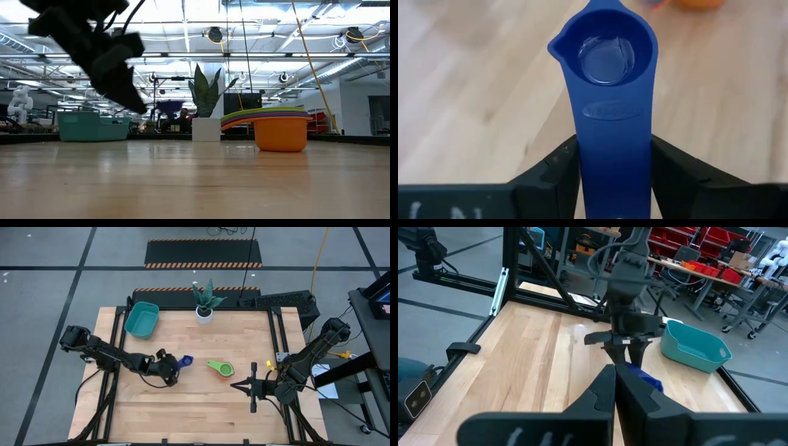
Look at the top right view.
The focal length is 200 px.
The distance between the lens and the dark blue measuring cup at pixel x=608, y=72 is 9.7cm.
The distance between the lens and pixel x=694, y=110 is 18.9cm.
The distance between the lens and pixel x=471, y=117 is 18.8cm.
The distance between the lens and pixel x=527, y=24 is 23.7cm.
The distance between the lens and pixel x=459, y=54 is 21.9cm.
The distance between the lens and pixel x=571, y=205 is 8.0cm.
